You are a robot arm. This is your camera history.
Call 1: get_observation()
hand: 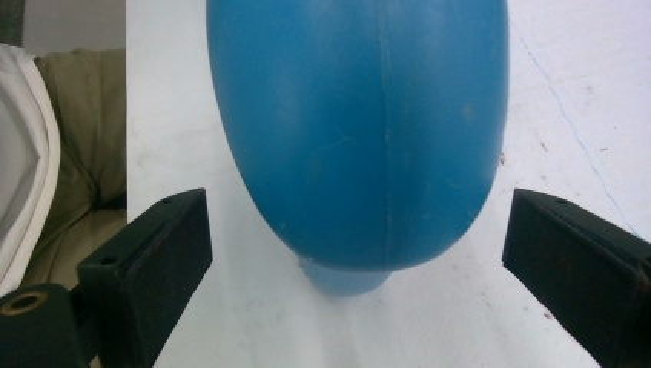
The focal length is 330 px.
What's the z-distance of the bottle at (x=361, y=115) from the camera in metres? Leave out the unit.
0.044
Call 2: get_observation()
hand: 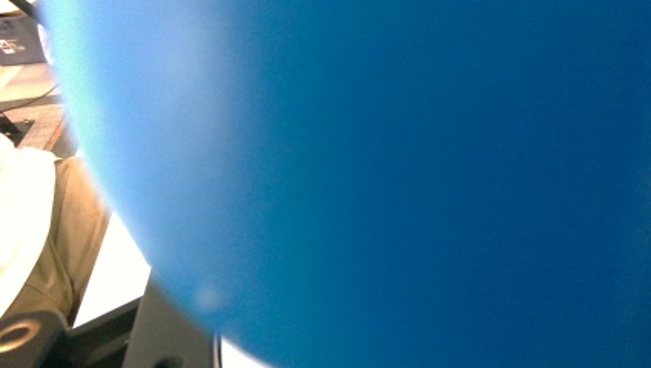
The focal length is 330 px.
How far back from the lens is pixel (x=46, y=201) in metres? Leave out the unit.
0.304
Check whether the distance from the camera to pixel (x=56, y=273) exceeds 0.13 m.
yes
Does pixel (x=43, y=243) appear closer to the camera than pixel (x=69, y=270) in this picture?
yes
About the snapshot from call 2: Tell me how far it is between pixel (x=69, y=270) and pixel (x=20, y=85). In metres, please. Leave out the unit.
1.724
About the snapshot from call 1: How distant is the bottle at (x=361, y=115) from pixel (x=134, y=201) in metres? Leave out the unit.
0.214
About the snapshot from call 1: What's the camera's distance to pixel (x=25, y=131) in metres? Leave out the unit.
0.310
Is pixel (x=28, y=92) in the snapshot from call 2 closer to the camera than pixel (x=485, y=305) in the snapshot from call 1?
no
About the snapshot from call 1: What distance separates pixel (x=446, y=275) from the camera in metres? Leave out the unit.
0.194
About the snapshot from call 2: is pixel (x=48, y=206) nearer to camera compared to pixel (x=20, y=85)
yes
